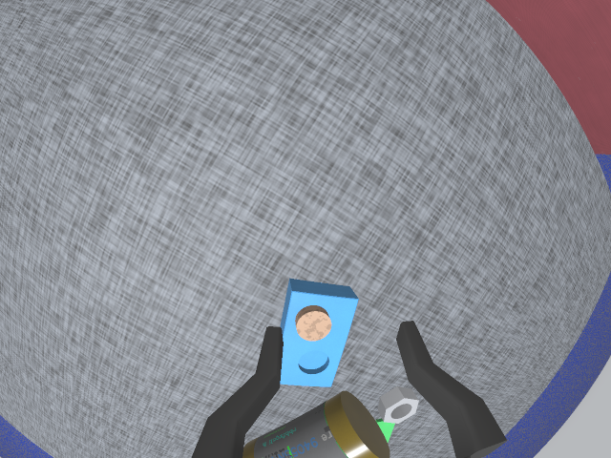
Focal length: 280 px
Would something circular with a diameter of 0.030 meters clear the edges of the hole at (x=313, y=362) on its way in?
No

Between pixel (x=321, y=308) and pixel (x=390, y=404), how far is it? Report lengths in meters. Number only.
0.127

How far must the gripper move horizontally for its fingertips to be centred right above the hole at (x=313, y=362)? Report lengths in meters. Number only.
0.042

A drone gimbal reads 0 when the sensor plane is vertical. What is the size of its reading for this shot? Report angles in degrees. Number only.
77

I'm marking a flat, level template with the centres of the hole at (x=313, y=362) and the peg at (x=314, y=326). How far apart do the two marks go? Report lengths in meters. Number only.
0.034

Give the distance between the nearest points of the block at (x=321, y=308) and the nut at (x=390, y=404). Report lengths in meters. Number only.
0.066

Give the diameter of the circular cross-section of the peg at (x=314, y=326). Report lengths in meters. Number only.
0.021

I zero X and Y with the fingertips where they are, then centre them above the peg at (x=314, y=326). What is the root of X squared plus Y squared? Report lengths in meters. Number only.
0.013

